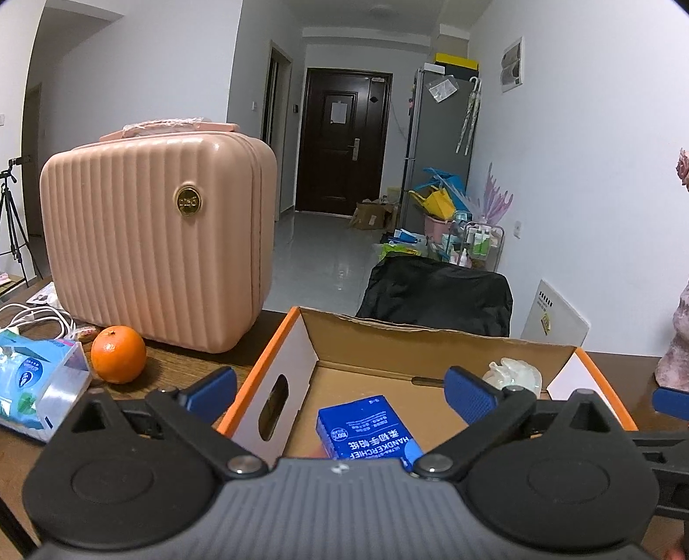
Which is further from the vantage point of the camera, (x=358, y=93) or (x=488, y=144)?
(x=358, y=93)

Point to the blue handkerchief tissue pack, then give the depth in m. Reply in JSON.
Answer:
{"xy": [368, 429], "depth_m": 0.203}

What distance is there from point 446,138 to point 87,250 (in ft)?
9.24

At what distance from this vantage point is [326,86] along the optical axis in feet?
13.15

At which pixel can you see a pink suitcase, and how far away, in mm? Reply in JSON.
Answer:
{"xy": [156, 255], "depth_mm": 289}

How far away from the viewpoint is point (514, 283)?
1555mm

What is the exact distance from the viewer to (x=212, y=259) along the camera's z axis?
28.6cm

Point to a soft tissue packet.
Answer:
(34, 381)

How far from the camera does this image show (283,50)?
2.99 metres

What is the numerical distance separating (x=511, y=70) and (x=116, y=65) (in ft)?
10.87

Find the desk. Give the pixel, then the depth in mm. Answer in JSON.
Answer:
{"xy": [178, 360], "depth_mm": 332}

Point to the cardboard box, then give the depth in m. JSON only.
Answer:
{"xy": [300, 342], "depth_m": 0.318}

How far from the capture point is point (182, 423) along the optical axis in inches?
2.82

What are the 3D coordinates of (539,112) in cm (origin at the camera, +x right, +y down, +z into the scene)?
(100.9, -87.5, 130.9)

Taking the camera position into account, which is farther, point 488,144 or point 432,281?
point 488,144

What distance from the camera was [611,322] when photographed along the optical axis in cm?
76.6

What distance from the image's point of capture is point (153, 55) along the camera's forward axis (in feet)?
6.50

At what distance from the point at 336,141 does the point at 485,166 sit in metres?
2.65

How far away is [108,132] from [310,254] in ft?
7.86

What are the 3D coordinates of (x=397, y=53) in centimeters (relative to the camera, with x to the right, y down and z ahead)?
(73.1, -311.9, 365.9)

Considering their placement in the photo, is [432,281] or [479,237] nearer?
[432,281]

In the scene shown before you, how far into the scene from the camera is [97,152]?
251 mm
